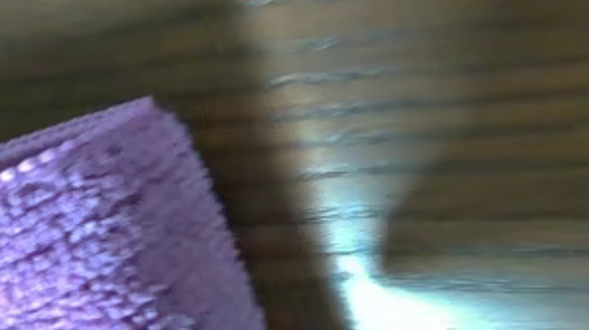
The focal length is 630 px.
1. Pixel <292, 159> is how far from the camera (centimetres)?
Roughly 11.1cm.
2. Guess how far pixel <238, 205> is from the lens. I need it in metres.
Roughly 0.117m.
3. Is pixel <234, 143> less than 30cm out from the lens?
Yes.
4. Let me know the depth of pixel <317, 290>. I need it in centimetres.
Roughly 11.6cm.
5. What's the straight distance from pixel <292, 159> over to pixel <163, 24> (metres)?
Roughly 0.033m.
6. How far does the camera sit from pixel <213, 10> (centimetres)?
Roughly 10.9cm.
